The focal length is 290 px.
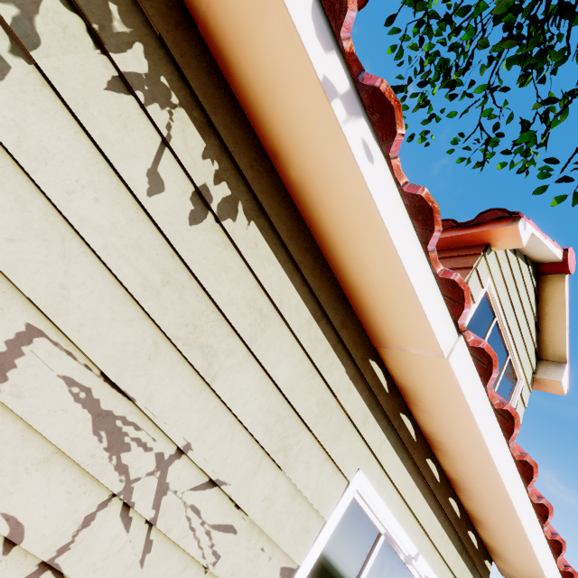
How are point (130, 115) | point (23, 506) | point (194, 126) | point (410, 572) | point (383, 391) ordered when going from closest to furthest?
point (23, 506) < point (130, 115) < point (194, 126) < point (383, 391) < point (410, 572)

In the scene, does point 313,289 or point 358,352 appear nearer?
point 313,289

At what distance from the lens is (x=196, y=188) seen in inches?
51.8

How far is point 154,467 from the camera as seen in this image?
1184mm

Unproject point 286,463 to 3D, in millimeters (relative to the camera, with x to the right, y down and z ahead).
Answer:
(-12, 933, 1543)

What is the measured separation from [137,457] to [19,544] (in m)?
0.38

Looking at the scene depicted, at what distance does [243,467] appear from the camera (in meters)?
1.41

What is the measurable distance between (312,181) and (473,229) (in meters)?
2.57

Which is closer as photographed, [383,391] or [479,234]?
[383,391]

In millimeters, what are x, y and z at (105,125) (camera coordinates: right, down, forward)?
(-705, -625, 1108)

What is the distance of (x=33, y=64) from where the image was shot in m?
1.00

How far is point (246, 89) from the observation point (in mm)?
1367

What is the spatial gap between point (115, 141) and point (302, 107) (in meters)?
0.77

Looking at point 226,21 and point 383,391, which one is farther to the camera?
point 383,391

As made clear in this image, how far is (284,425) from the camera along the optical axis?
5.08 feet

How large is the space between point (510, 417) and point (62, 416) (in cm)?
261

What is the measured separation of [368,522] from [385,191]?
216 centimetres

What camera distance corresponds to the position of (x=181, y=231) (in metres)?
1.26

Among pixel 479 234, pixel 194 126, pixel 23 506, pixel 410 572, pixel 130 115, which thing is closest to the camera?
pixel 23 506

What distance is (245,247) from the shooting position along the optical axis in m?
1.43

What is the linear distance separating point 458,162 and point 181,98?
4.70 meters

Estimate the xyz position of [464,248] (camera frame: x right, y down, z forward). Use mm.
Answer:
(1969, -451, 3240)

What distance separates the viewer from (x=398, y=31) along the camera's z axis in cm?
316
